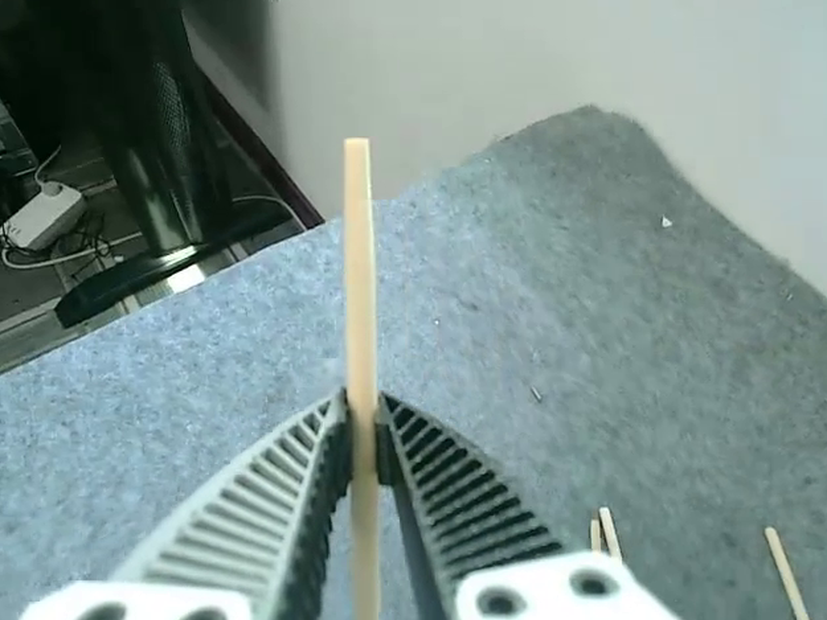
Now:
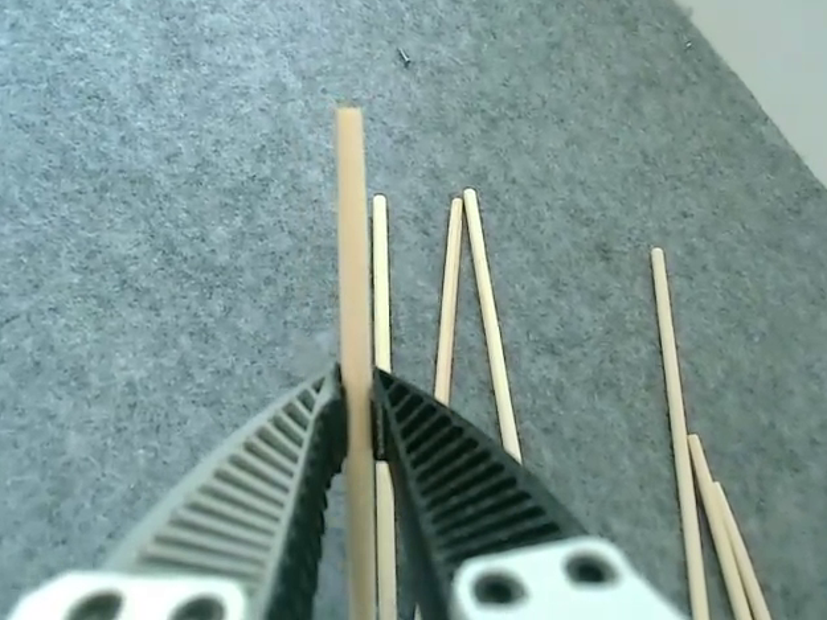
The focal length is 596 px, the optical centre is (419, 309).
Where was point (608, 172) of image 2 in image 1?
[721, 441]
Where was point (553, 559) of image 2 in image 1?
on the gripper
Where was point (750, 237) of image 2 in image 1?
out of view
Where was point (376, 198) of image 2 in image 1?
hidden
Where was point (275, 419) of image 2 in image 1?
on the gripper
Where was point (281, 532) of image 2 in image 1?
on the gripper
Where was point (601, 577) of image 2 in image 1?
on the gripper
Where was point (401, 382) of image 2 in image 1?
on the gripper
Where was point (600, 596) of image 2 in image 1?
on the gripper
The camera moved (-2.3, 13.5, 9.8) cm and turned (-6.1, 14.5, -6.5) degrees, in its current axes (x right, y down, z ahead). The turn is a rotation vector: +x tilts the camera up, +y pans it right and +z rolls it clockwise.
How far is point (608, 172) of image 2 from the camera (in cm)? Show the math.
Match in image 1: (721, 441)
Lens distortion: small
Without the rotation = (721, 441) rotated by (6.1, -14.5, 6.5) degrees = (535, 389)
Disparity in y = 389 - 172 = 217 px
Pixels from centre = 389 - 309 = 80 px
Depth = (focal length · move down - pixels from centre · move ahead) / disparity = (596 · 13.5 - 80 · 9.8) / 217 = (8046 - 784) / 217 = 7262 / 217 = 33.5 cm
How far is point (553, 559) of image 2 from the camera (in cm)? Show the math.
Match in image 1: it moves with the camera, so can't triangulate
Estimated depth ≈ 7.7 cm
